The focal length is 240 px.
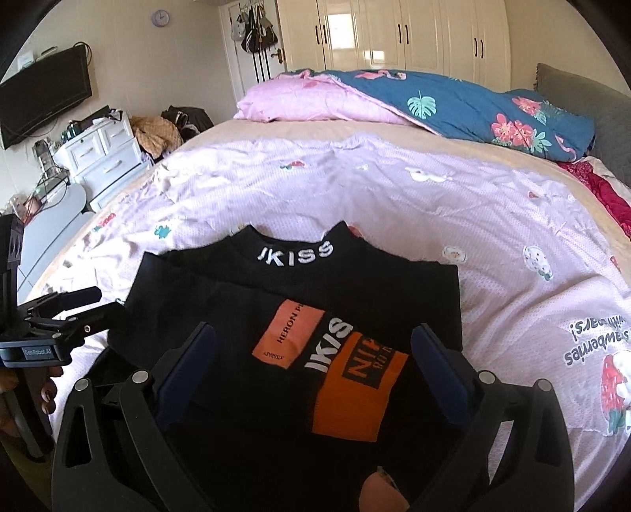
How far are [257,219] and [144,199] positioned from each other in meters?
0.381

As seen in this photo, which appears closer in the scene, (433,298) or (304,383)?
(304,383)

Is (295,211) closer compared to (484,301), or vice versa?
(484,301)

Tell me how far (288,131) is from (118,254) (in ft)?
2.375

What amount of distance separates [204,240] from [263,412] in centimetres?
26.6

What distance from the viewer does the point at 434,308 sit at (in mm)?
205

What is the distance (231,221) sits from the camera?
0.368 m

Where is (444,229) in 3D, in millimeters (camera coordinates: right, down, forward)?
(189, -43, 311)

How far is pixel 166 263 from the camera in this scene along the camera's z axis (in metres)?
0.286

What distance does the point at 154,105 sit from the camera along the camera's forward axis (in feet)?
5.017

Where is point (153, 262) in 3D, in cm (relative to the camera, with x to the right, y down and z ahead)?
(-22.6, 0.5, 28.7)

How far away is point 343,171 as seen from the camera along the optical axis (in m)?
0.459

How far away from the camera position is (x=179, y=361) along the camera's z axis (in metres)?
0.075

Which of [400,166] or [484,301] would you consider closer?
[484,301]

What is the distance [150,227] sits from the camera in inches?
15.24

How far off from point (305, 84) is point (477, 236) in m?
1.060

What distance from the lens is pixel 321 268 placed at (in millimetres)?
271

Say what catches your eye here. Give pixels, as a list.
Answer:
- wall television [43,99]
